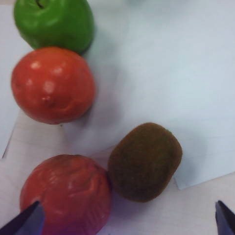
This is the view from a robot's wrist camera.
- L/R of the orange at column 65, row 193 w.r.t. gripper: left
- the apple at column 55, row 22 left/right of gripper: left
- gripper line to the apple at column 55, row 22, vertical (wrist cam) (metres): 0.047 up
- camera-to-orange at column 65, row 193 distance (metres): 0.170
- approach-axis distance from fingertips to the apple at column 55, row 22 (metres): 0.168
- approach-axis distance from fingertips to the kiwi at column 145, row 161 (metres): 0.074
